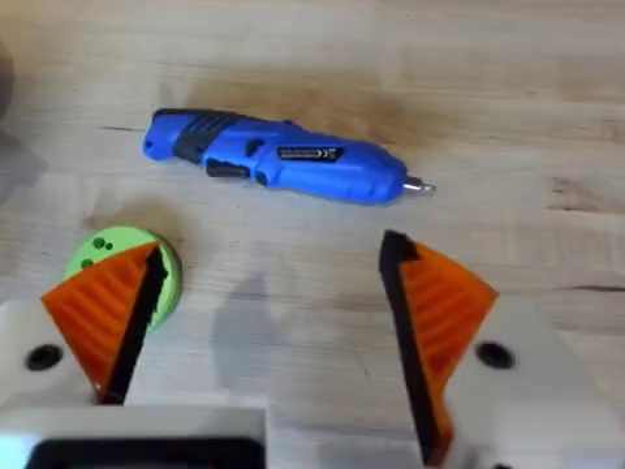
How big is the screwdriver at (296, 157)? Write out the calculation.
Real span: about 22.4 cm
Edges: (148, 129), (422, 181)
Apparent span = sqrt((422 - 148)^2 + (181 - 129)^2) = 279 px
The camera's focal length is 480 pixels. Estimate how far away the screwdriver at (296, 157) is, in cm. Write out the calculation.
Depth = focal length * real span / apparent span = 480 * 22.4 / 279 = 38.5 cm
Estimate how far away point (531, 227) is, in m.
0.376
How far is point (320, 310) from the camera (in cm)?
37.6
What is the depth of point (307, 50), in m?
0.428
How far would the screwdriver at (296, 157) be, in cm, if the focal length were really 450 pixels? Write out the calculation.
Depth = focal length * real span / apparent span = 450 * 22.4 / 279 = 36.1 cm
